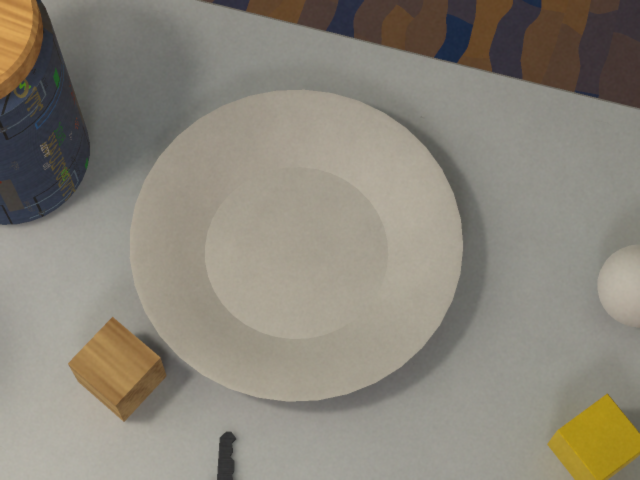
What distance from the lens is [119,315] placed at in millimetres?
688

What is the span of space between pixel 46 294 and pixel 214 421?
0.105 meters

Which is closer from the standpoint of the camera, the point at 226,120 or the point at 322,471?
the point at 322,471

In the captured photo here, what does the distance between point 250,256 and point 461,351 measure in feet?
0.373

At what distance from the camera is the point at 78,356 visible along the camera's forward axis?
647 mm

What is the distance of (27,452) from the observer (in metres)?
0.663

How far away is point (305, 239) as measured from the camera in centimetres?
69.9

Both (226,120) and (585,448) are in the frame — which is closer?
(585,448)

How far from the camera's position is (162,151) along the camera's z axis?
72.0 cm

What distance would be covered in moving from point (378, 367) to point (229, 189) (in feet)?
0.399

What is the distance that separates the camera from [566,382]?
67.9 cm

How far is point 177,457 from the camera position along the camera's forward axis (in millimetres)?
663

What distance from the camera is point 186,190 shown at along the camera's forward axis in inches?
27.50

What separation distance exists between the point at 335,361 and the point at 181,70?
18.0 cm

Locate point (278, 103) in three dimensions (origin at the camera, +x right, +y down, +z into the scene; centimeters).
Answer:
(-2.1, -6.9, 70.9)

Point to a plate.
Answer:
(296, 245)

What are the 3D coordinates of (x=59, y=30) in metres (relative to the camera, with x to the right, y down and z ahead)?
(-0.138, -0.111, 0.744)

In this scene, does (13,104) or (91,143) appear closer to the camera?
(13,104)
